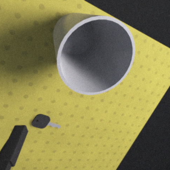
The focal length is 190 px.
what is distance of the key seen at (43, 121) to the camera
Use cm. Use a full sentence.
From the viewpoint of this photo, the key seen at (43, 121) is 30.9 cm away.

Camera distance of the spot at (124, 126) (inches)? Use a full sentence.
From the viewpoint of this photo, the spot at (124, 126) is 15.2 in away.

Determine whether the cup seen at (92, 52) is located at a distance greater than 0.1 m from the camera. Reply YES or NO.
YES

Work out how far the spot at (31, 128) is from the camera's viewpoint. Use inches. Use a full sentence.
The camera sees the spot at (31, 128) at a depth of 12.3 in.

